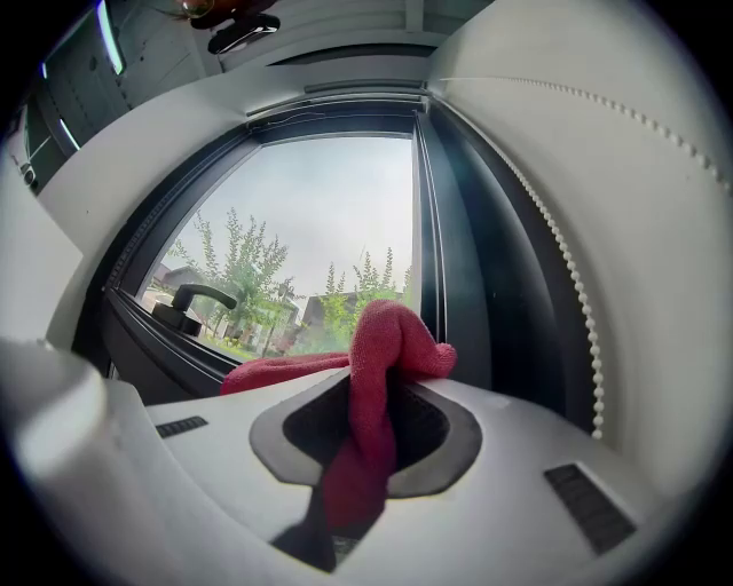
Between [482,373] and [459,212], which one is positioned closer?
[482,373]

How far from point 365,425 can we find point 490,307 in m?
0.11

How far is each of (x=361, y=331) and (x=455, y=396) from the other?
58 millimetres

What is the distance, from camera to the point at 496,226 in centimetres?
12.1

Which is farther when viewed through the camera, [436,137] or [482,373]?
[436,137]

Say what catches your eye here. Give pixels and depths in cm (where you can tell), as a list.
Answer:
- cloth [384, 342]: 9.4 cm
- bead cord [578, 286]

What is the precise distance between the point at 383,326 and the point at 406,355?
0.86 inches

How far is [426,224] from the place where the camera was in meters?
0.18

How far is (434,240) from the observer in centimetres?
16.0

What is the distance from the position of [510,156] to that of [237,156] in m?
0.83

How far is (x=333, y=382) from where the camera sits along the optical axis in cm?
8.1

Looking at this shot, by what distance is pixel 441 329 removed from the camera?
11.1 cm

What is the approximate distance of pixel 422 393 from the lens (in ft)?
0.23

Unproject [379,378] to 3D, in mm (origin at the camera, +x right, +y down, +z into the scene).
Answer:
(5, 51, 90)

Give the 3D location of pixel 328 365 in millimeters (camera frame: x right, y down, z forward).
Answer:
(-27, 50, 104)

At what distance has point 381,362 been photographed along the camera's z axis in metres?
0.09

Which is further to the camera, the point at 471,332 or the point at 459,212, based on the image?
the point at 459,212

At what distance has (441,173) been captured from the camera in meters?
0.19
